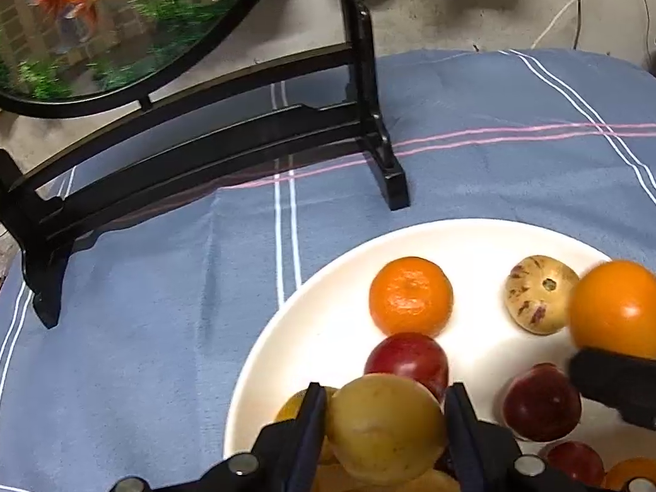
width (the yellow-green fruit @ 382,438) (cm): 3
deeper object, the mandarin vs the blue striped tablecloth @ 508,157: blue striped tablecloth
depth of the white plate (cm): 20
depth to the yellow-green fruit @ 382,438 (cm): 10
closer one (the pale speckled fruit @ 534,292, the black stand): pale speckled fruit
